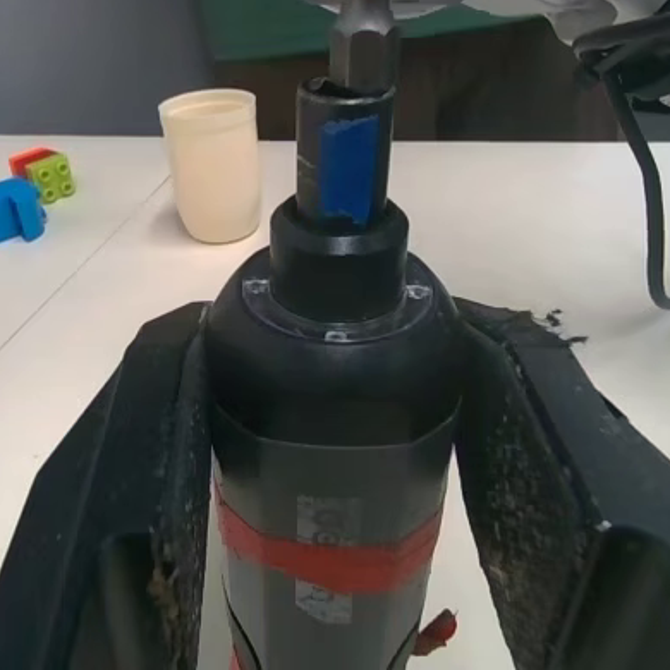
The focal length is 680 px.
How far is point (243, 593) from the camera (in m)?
0.096
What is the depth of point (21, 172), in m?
0.610
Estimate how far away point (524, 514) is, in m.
0.068
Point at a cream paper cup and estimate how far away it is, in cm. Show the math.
Location: (212, 167)
Opposite edges: (171, 170), (260, 162)
Span in the image = sqrt((260 - 171)^2 + (170 - 162)^2) = 89 px
Physical span ≈ 6.4 cm
Distance = focal length * physical span / span in the image = 680 * 6.4 / 89 = 48.9 cm
